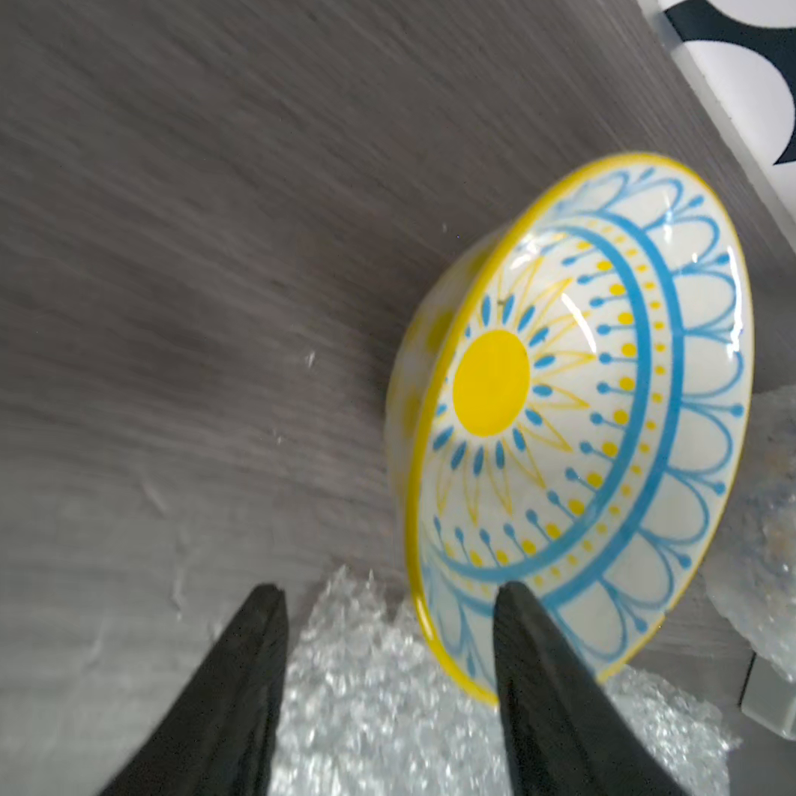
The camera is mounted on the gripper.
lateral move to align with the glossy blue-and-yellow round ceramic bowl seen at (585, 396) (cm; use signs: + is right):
+6.6
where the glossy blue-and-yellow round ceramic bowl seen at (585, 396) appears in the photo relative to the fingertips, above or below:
above
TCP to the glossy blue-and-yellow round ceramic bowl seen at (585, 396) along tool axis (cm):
7.2
